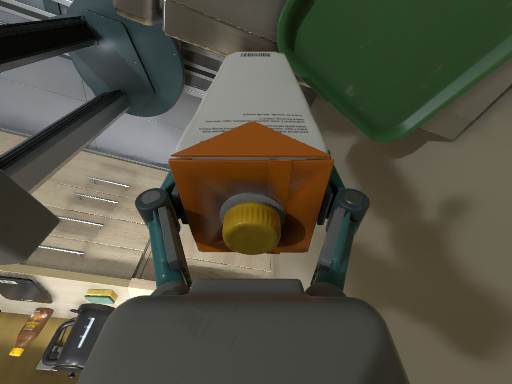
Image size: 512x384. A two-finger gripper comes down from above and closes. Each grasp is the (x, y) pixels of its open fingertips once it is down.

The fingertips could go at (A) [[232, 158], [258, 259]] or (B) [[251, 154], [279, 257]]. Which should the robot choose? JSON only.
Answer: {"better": "A", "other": "blocked"}

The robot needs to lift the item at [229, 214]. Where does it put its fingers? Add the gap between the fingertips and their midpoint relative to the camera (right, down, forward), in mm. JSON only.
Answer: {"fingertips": [[225, 165], [272, 255]], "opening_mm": 67, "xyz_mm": [-1, 14, 102]}

